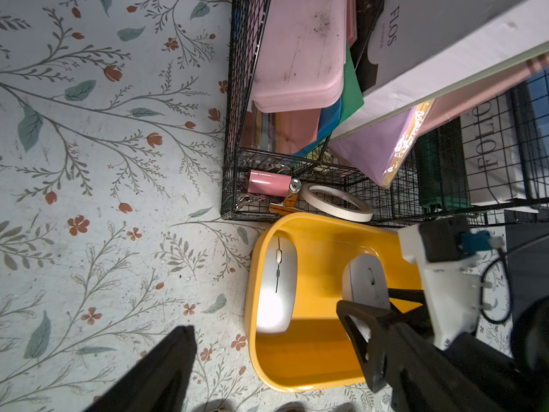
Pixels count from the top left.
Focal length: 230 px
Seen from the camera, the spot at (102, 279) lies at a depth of 23 centimetres.
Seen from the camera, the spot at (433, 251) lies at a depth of 17 centimetres.
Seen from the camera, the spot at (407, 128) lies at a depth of 20 centimetres.
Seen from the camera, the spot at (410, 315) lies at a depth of 18 centimetres.
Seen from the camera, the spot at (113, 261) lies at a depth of 24 centimetres.
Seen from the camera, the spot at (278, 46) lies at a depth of 20 centimetres.
